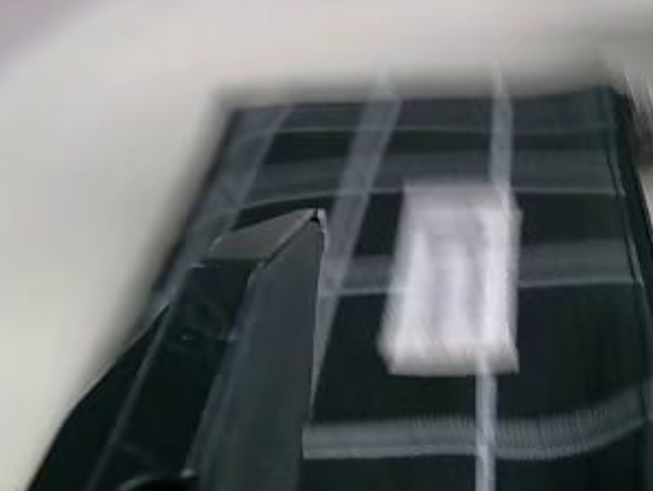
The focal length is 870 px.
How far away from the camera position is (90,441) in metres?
0.07

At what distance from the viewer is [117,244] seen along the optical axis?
276mm

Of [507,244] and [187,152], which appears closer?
[507,244]

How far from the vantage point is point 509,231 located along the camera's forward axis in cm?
24.1

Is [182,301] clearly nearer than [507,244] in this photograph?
Yes

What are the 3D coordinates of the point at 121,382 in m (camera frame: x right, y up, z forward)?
(-0.015, -0.010, 0.070)

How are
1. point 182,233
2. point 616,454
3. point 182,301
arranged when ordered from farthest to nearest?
point 182,233, point 616,454, point 182,301

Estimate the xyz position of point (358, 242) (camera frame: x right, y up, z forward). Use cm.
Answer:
(1.0, 0.1, 25.1)

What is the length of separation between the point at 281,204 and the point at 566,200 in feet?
0.29

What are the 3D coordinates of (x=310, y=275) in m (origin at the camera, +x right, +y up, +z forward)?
(-0.002, -0.003, 0.098)

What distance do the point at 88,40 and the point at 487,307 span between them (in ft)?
0.96

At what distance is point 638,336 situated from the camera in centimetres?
19.8

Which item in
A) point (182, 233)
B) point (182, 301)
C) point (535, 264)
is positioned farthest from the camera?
point (182, 233)

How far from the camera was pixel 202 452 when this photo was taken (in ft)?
0.21

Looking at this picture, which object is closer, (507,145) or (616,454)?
(616,454)

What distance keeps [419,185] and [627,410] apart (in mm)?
109

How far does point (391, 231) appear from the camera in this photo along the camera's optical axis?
0.827 ft

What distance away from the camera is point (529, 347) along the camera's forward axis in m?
0.20

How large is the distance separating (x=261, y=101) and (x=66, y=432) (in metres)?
0.28

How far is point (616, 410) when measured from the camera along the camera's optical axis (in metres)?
0.18

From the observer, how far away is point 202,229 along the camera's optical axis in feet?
0.89

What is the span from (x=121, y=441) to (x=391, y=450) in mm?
129

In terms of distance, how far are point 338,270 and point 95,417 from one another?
17.6 centimetres
